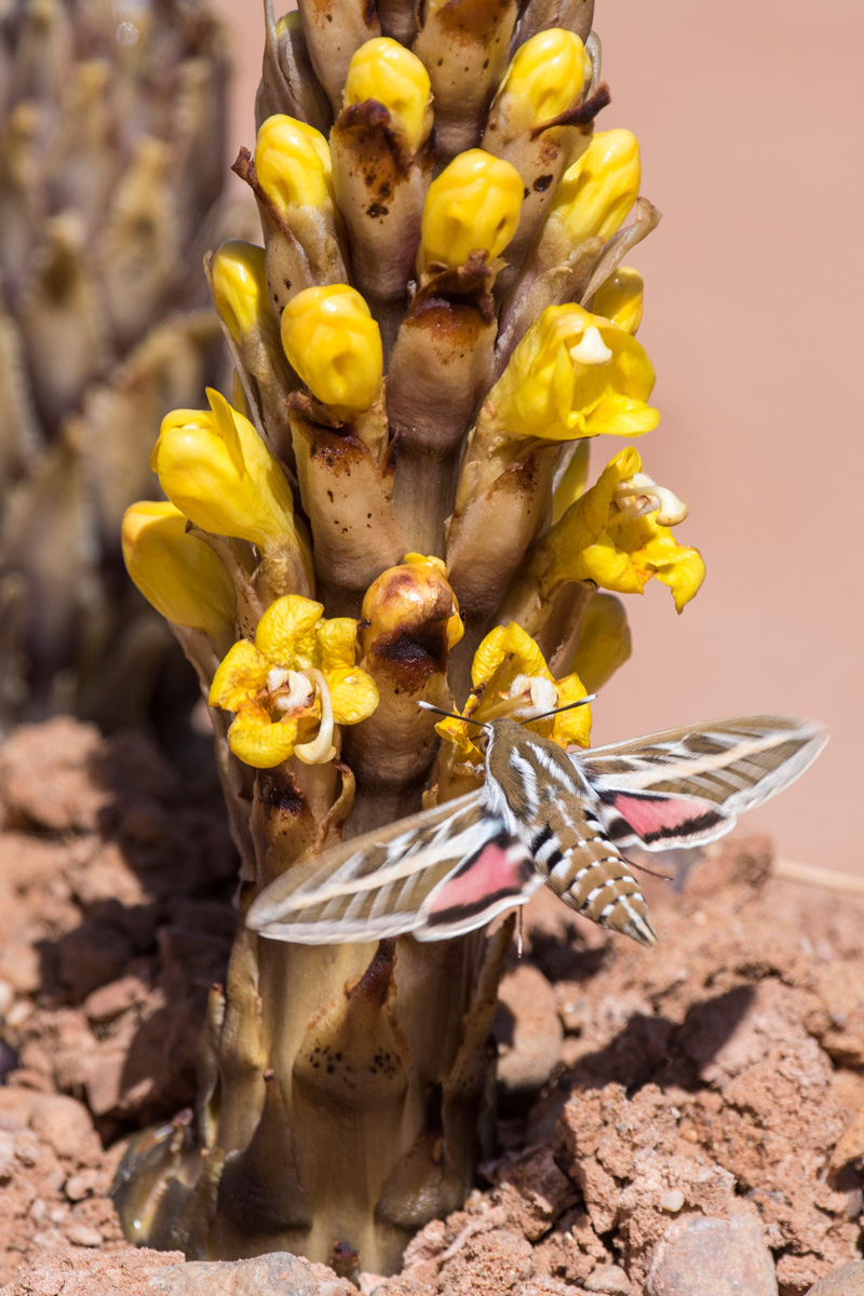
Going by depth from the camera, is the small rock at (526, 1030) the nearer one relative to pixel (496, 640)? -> no
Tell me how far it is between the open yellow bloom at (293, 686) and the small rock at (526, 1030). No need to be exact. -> 8 centimetres
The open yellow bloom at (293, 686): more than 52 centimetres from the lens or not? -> no
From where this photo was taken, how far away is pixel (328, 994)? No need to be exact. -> 23 centimetres
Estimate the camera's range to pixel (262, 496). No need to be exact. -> 22 centimetres
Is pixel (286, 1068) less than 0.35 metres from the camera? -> yes
